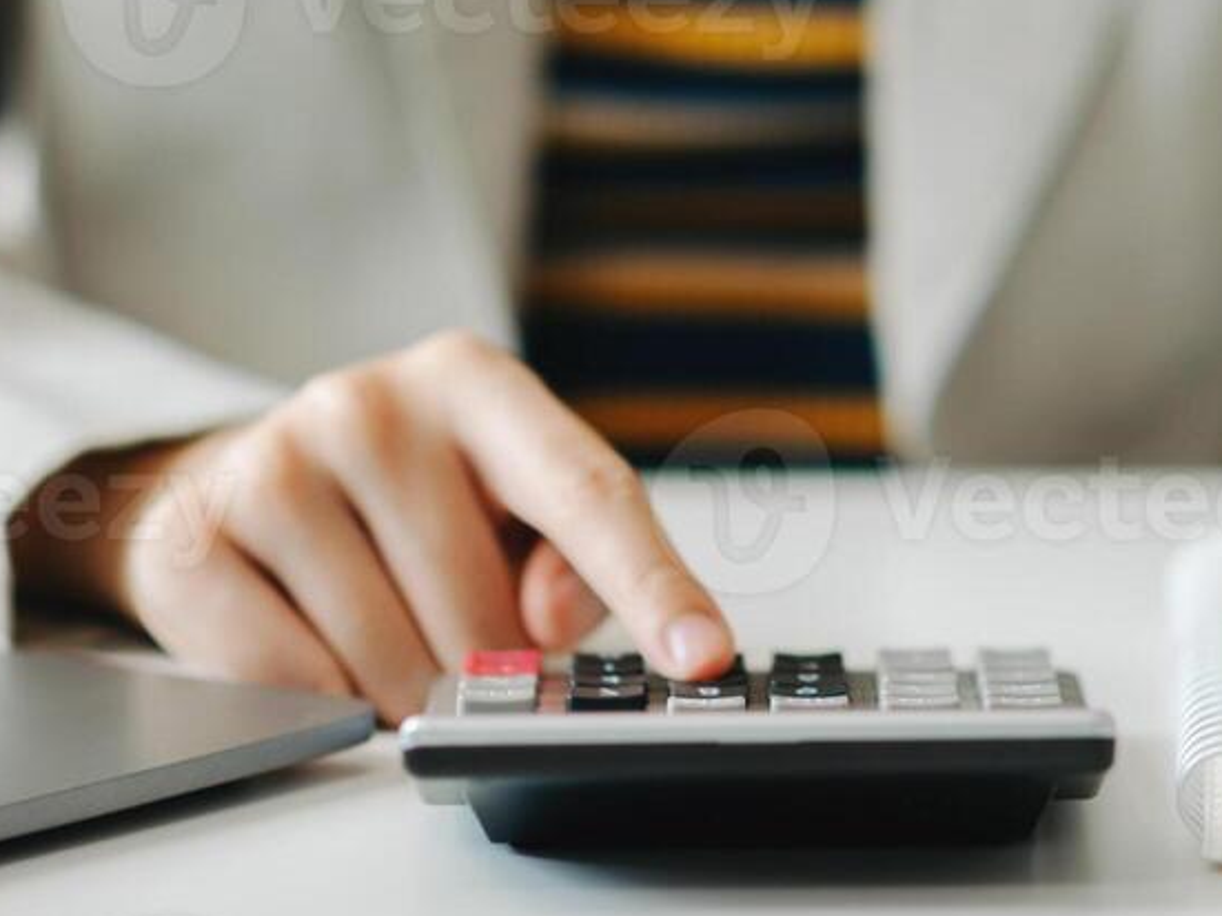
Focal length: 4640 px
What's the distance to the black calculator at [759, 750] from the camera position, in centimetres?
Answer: 77.3 centimetres from the camera.
